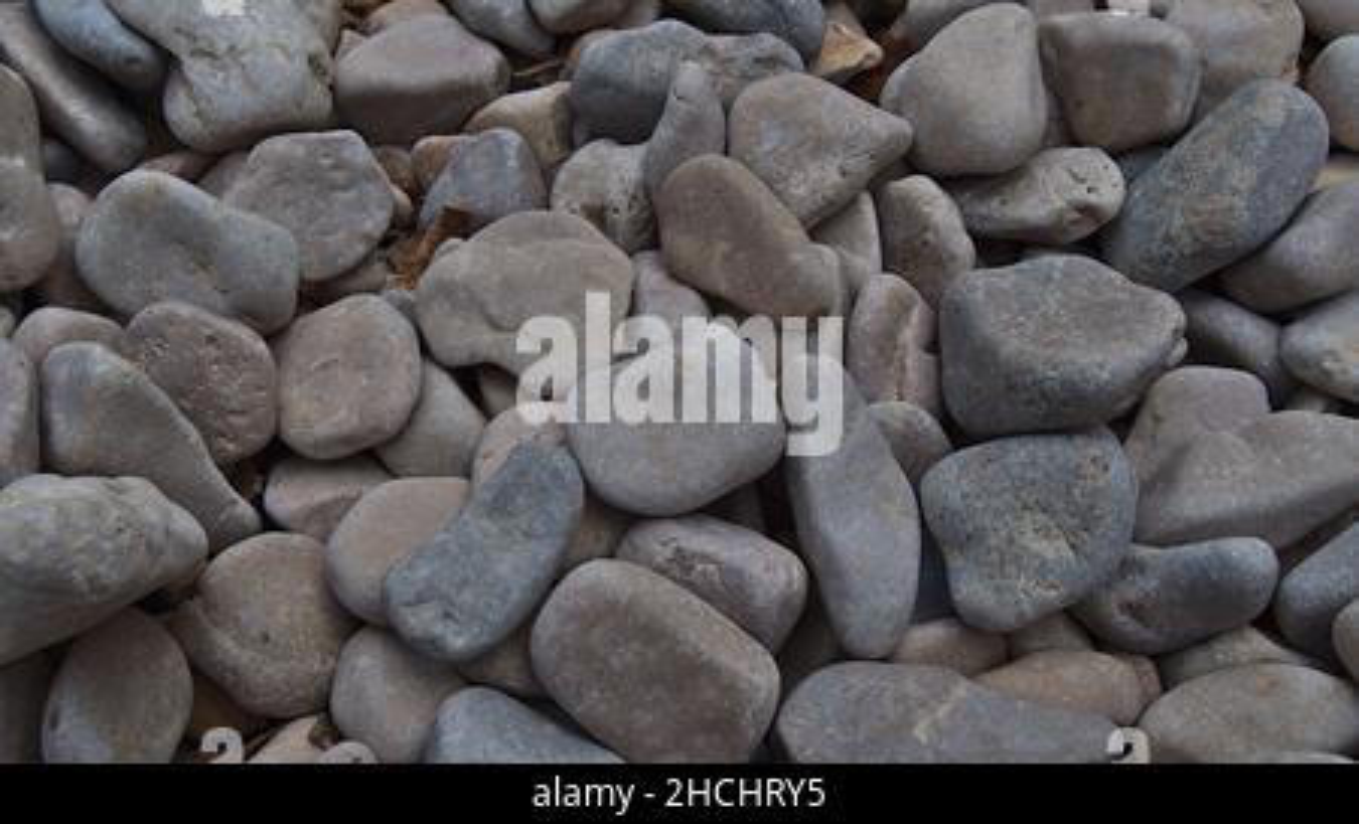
How far is the flat stone at x=928, y=722 from me, looking through this camera? Use inches. Roughly is fine. Answer in a sentence.
The distance from the camera to the flat stone at x=928, y=722 is 21 inches.
The spot at pixel x=1242, y=578 is how far from the camera? Use inches. Roughly is fine. Answer in a sentence.
The spot at pixel x=1242, y=578 lies at roughly 22 inches from the camera.
I'd like the distance from the camera to the spot at pixel x=430, y=529. Use inches. Roughly is fine. Answer in a sentence.
The spot at pixel x=430, y=529 is at a depth of 22 inches.
